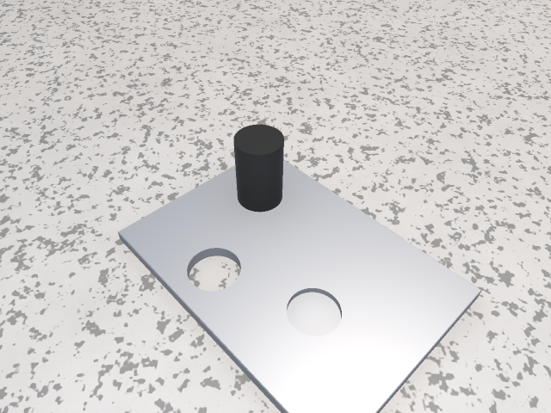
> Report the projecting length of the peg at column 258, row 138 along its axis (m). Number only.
0.050
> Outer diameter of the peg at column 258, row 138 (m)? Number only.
0.032
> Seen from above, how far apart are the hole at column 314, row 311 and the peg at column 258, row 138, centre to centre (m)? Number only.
0.099
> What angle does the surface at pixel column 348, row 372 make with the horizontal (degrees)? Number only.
0
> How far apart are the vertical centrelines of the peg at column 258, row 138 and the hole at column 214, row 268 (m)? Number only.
0.070
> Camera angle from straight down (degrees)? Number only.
45
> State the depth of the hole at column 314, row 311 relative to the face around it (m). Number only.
0.004
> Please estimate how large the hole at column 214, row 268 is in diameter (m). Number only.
0.033
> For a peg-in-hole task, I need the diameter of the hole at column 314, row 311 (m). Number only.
0.031
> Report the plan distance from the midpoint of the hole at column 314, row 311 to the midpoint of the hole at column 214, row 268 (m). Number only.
0.066
